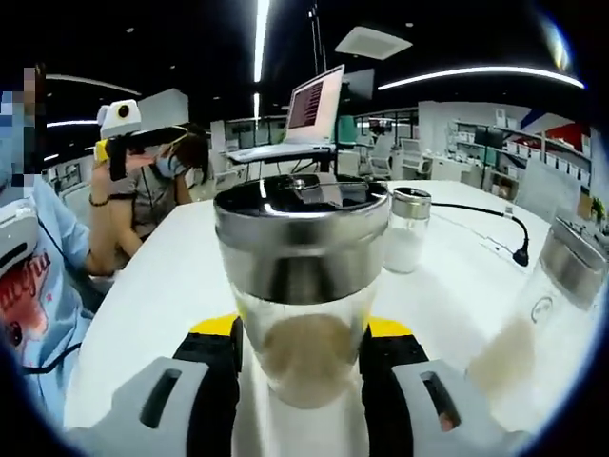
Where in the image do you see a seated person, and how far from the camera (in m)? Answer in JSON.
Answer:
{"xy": [162, 186], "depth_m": 0.622}

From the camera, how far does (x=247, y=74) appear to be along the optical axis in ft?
11.029

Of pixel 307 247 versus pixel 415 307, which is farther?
pixel 415 307

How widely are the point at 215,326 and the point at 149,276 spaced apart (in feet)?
0.644

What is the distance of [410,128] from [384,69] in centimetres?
208.5

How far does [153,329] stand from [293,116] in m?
0.760

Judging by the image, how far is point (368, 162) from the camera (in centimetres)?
264.5

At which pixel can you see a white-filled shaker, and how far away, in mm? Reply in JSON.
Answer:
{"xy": [407, 243], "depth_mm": 188}

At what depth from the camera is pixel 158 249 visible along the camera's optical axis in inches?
10.57

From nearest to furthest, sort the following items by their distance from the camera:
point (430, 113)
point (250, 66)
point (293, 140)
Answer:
point (293, 140) → point (250, 66) → point (430, 113)

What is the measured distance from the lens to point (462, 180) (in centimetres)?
259.6

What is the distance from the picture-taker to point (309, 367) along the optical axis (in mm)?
65

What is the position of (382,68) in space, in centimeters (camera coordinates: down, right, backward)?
(-332.8, 165.9, -294.7)

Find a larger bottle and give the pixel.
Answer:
[557, 305]

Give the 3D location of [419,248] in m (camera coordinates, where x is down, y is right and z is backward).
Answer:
(0.022, 0.126, -0.190)

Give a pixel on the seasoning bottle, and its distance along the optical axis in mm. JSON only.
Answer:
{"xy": [300, 286], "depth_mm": 50}

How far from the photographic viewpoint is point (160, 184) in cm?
61.2

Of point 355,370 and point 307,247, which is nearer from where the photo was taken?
point 307,247

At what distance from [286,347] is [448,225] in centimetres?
38.8

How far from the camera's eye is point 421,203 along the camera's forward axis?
0.170 metres

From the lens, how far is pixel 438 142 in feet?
13.197
